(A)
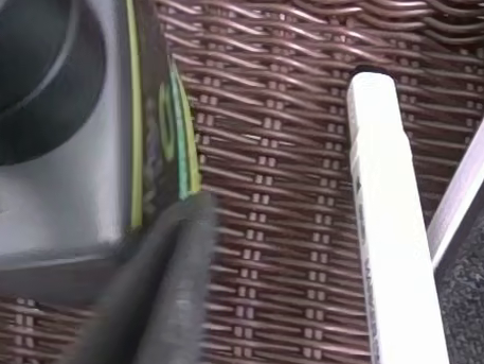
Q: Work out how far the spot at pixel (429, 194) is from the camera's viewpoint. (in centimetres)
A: 21.5 cm.
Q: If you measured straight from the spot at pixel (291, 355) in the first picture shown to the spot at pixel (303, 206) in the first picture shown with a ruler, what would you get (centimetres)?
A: 4.7 cm.
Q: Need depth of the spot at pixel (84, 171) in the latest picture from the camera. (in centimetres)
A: 10.7 cm.
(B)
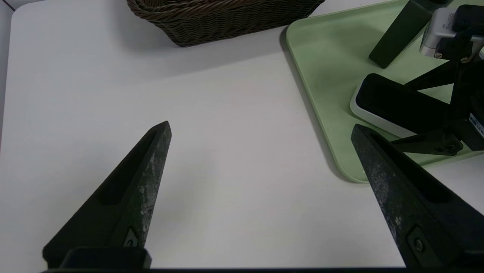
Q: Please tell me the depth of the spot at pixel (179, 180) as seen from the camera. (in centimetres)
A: 31.1 cm.
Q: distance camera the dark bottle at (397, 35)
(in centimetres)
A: 31.4 cm.
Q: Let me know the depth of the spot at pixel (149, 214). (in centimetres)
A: 9.4 cm.
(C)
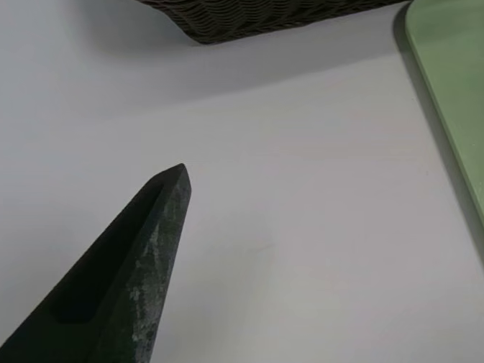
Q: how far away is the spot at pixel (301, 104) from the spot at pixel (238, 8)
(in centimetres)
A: 8.3 cm.
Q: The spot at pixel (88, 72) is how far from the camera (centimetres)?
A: 40.3 cm.
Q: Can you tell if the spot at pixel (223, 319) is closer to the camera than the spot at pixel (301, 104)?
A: Yes.
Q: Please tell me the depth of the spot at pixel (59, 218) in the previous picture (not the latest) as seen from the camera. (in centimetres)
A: 29.6 cm.
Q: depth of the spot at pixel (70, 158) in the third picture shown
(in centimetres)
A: 37.4 cm.
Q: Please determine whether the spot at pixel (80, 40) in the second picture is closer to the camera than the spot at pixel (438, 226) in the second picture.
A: No.
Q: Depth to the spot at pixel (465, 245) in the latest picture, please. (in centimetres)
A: 29.5 cm.
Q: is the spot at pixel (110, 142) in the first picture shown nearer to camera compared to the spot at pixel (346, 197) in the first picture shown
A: Yes.
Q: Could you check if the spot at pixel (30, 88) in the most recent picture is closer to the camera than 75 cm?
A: Yes.
